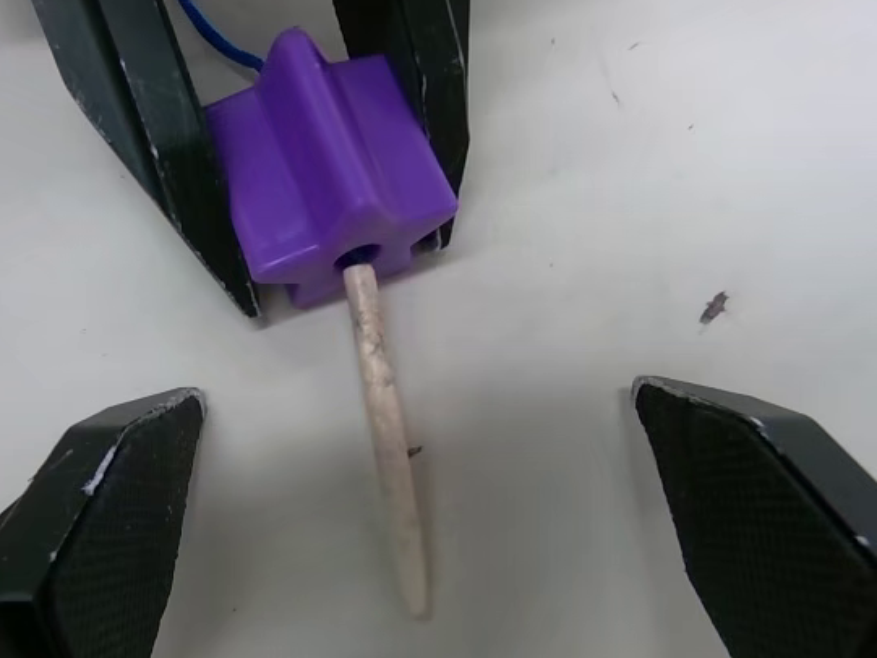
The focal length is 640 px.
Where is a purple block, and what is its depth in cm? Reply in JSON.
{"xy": [331, 167], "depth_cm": 8.6}
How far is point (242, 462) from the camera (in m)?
0.101
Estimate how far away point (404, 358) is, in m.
0.106
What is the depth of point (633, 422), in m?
0.106
